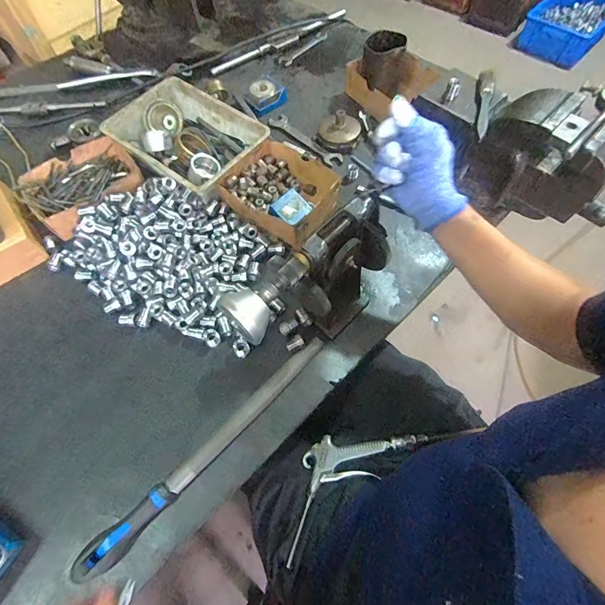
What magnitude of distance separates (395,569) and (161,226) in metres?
0.546

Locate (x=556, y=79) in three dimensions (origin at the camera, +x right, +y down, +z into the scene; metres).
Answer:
(1.413, -1.243, 2.027)

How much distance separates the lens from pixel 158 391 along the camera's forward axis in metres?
0.471

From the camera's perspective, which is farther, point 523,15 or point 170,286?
point 523,15

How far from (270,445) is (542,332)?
33.8 centimetres

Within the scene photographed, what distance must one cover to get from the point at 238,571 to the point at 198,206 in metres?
0.857

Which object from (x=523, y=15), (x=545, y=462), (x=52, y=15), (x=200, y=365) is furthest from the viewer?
(x=523, y=15)

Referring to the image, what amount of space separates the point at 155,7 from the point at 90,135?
36.7 centimetres

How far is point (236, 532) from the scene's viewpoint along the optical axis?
2.866 feet

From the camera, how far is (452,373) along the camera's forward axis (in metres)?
1.154

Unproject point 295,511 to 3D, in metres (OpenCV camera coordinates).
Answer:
(-0.011, 0.292, 0.507)

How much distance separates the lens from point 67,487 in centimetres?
42.0

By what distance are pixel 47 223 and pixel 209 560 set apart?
845 millimetres

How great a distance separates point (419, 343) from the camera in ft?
3.929

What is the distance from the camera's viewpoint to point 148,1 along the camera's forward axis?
780 mm

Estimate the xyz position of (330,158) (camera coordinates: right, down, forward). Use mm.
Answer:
(51, -262, 653)

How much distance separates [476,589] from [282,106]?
0.799 m

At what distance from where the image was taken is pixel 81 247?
1.824 feet

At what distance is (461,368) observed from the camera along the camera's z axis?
1.149m

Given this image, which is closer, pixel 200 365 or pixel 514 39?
pixel 200 365

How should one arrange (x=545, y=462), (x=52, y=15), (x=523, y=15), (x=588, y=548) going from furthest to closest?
(x=523, y=15)
(x=52, y=15)
(x=545, y=462)
(x=588, y=548)

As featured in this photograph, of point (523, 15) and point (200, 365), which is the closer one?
point (200, 365)

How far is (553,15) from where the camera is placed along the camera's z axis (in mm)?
1840
